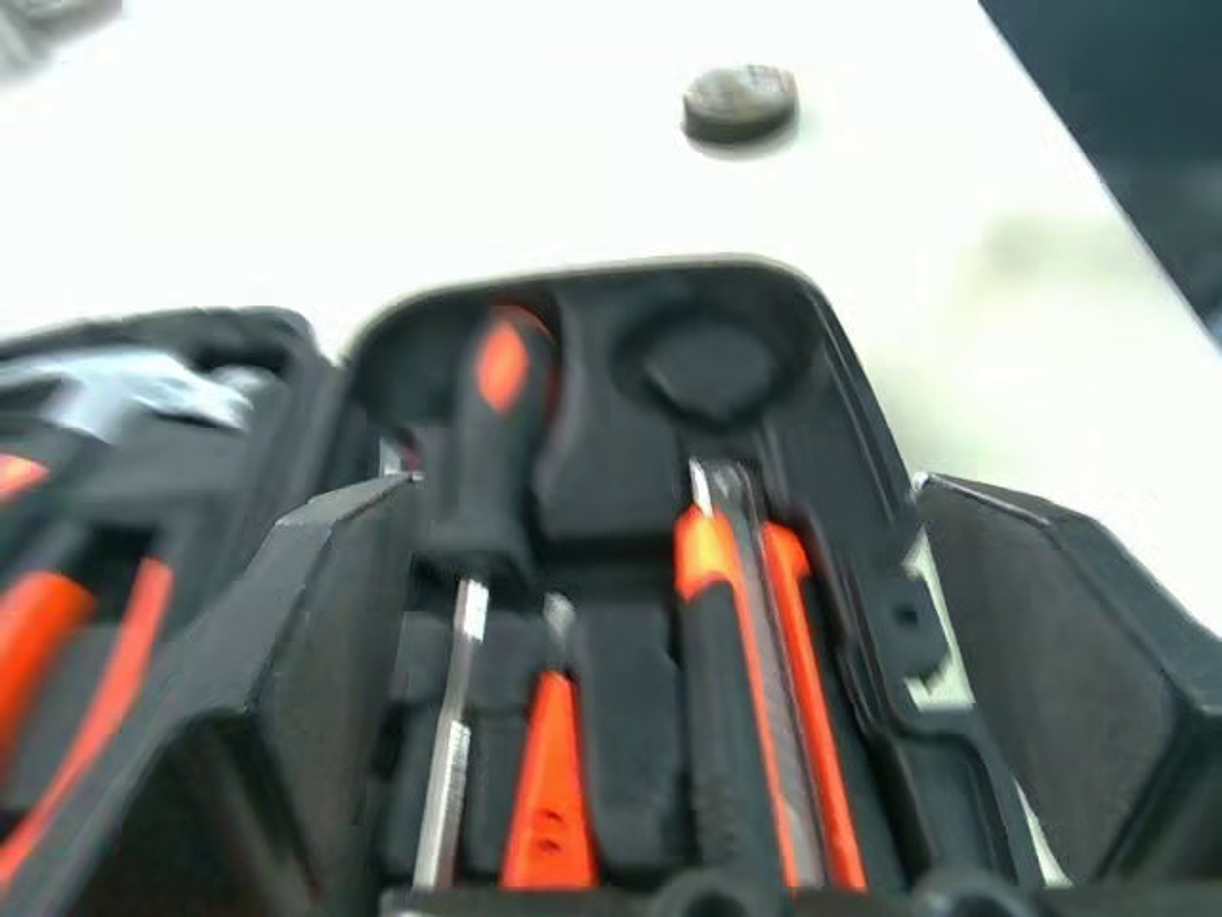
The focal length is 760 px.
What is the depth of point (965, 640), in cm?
8.9
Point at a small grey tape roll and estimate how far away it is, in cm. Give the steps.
Pixel: (739, 100)
Edges: (684, 105), (797, 105)
Span in pixels = 797 − 684 = 113 px
Physical span ≈ 5.0 cm
Distance from the camera = focal length × physical span / span in pixels = 760 × 5.0 / 113 = 33.6 cm
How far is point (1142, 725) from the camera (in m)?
0.061
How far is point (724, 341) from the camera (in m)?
0.220
